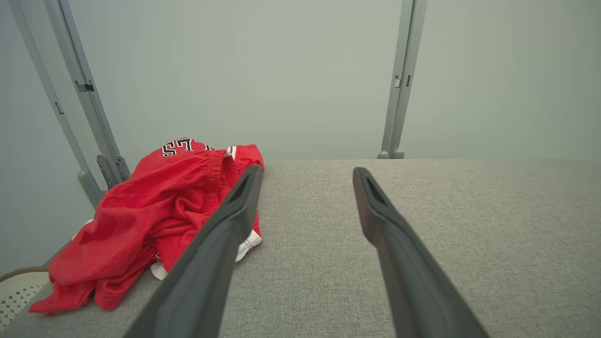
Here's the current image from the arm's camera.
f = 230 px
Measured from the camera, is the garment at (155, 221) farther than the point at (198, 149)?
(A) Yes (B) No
(B) No
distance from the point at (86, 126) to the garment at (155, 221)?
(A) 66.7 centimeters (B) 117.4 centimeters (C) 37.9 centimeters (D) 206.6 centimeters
(A) 66.7 centimeters
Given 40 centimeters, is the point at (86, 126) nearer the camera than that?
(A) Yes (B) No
(B) No
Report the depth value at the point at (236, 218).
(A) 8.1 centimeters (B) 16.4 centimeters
(A) 8.1 centimeters
